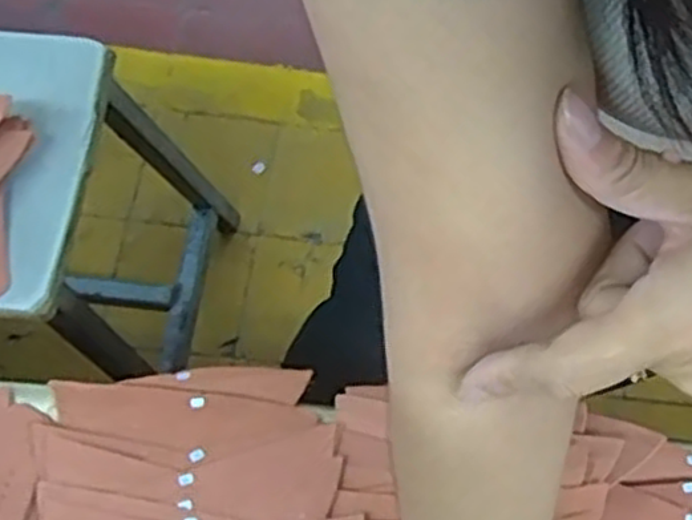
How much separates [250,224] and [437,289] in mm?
1128

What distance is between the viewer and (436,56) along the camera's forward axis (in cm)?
19.7

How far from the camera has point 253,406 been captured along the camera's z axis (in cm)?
54.4

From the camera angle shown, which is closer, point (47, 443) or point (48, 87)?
point (47, 443)

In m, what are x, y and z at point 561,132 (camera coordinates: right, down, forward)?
(0.059, -0.035, 0.223)

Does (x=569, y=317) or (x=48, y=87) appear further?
(x=48, y=87)

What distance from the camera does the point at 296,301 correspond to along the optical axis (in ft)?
4.407

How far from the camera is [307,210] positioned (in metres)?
1.367

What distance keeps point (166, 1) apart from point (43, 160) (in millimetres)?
721

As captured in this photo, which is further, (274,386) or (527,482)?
(274,386)

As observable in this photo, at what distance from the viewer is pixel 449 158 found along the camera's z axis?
218 mm

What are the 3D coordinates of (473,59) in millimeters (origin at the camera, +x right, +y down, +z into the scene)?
(31, -48, 198)

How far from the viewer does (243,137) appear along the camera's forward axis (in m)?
1.423

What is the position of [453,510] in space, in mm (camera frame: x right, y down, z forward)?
(40, 91, 308)

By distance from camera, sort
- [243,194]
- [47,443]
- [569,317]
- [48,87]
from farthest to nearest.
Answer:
[243,194], [48,87], [47,443], [569,317]

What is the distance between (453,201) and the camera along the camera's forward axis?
0.227m

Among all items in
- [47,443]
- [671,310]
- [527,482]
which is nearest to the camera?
[671,310]

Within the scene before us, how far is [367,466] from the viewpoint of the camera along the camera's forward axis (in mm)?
517

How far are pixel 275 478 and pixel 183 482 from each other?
2.09 inches

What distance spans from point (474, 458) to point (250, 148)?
1.166 m

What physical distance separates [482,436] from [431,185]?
0.331 ft

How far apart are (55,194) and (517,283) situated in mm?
678

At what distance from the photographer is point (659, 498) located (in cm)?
49.3
